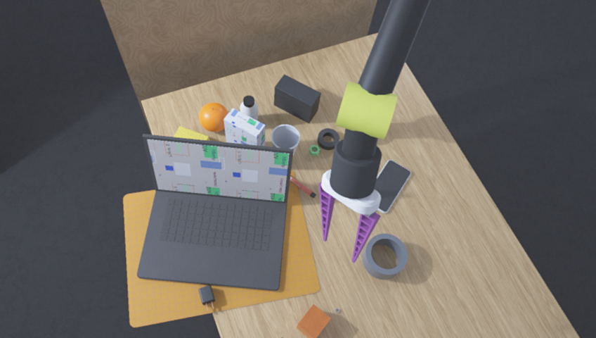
The box at (296, 98) lies at roughly 1.31 m from the camera.
In this image, the depth of the laptop at (216, 213) is roughly 1.22 m.
The real-world distance between the box at (296, 98) and the laptop at (216, 213) is approximately 0.37 m.
In the real scene, the spot at (206, 231) and the spot at (192, 276) are separated by 0.11 m, point to point.
From where the picture was taken, the spot at (192, 276) is about 1.15 m away.
